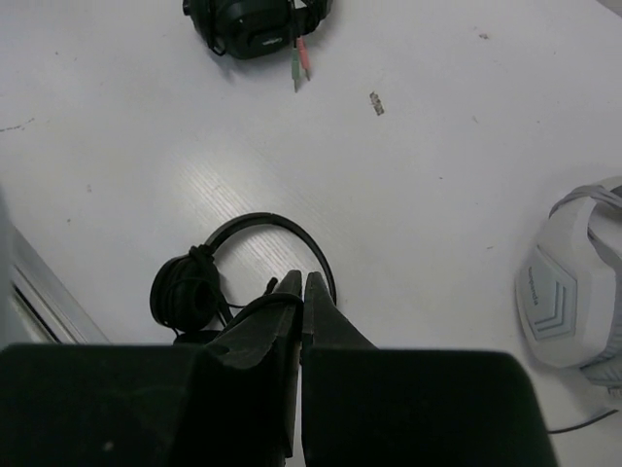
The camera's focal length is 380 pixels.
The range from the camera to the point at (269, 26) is 0.41 meters.
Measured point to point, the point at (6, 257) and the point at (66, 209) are 0.08 meters apart.
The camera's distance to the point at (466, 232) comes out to 0.40 meters.
